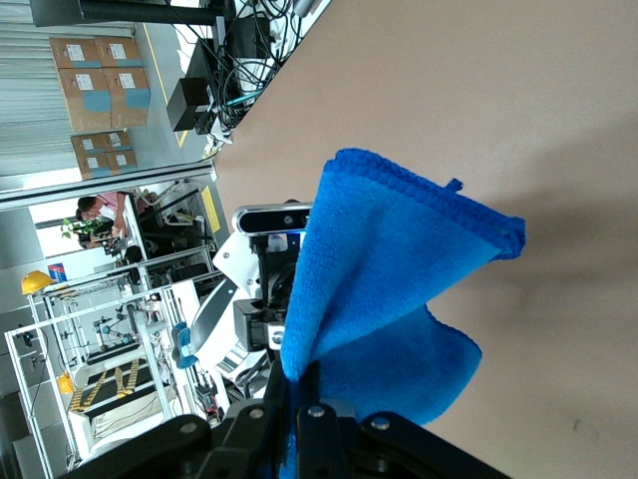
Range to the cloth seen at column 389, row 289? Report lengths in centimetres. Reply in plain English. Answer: From the viewpoint of this photo, the cloth seen at column 389, row 289 is 17.6 cm away.
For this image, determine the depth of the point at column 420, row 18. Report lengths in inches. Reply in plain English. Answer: The estimated depth of the point at column 420, row 18 from the camera is 19.3 in.
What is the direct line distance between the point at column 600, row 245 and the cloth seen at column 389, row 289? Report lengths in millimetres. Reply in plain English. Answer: The vector from the point at column 600, row 245 to the cloth seen at column 389, row 289 has a length of 320 mm.
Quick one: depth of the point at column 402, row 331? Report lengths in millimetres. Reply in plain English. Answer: The distance between the lens and the point at column 402, row 331 is 195 mm.
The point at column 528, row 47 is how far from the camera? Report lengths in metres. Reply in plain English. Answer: The point at column 528, row 47 is at a depth of 0.392 m.
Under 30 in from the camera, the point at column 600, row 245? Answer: yes
